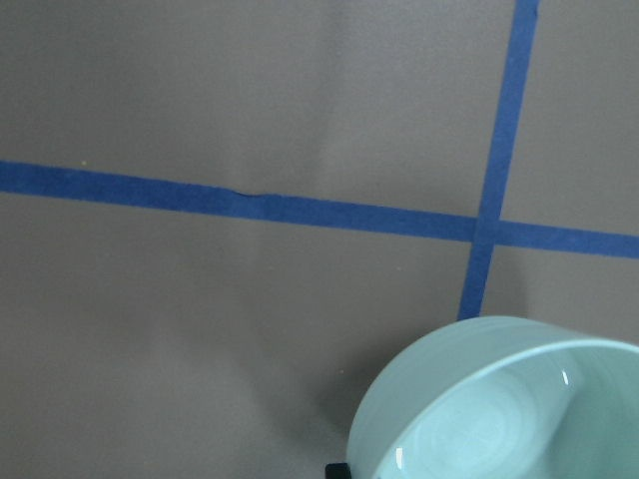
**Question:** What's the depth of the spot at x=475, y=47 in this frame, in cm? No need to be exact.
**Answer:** Around 17 cm

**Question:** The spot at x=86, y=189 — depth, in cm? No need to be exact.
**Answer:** Around 15 cm

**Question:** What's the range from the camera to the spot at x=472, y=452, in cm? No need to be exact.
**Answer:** Around 19 cm

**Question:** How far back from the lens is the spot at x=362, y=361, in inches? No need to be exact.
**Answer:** Around 7 in

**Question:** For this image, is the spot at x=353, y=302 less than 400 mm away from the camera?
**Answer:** Yes

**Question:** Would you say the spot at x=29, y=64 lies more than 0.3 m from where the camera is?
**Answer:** No

